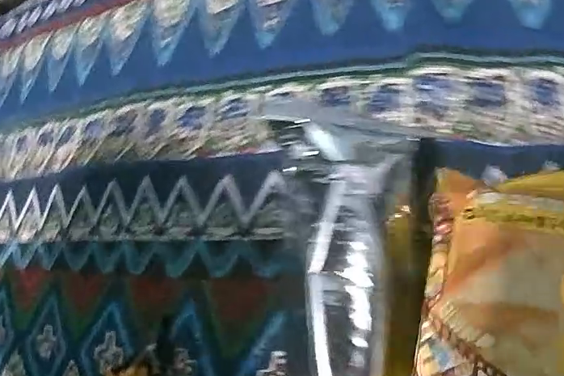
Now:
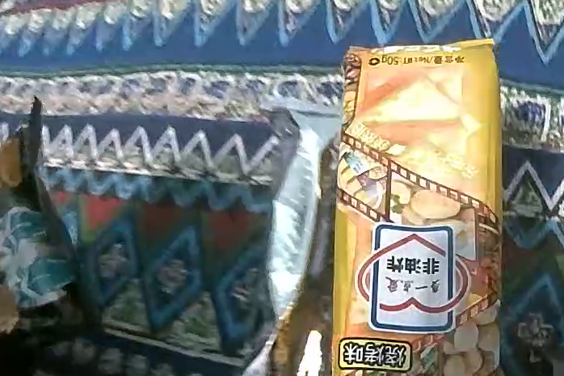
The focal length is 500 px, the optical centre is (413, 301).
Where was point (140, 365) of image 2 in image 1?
out of view
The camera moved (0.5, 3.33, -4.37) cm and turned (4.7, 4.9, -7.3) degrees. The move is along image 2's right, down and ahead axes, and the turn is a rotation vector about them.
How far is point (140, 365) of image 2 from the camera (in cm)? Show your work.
In image 1: out of view, so can't triangulate
Depth by eye ≈ 17.6 cm
